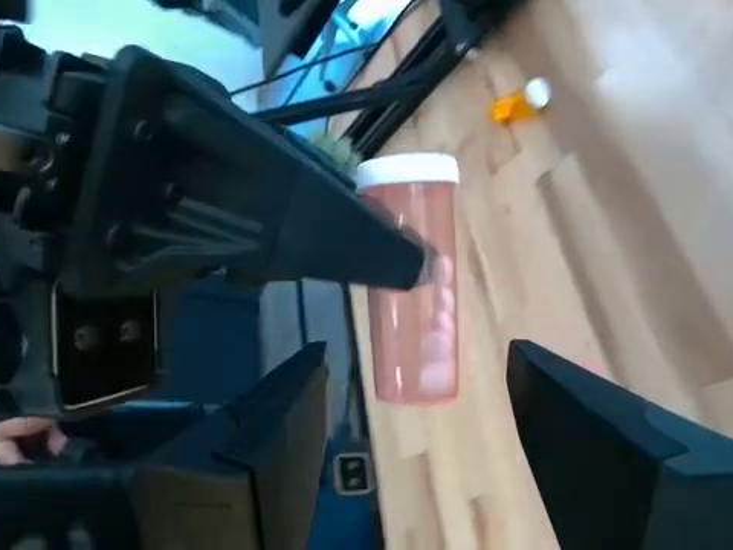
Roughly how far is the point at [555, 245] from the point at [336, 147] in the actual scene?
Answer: 0.321 meters.
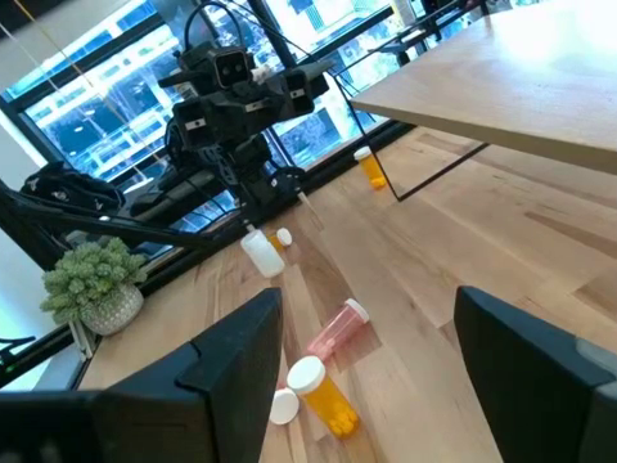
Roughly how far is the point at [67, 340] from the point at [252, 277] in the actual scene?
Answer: 0.425 meters.
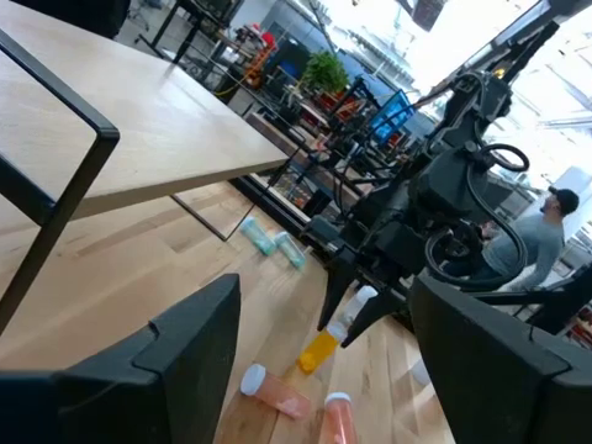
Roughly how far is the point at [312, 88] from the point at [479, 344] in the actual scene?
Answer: 2.093 meters.
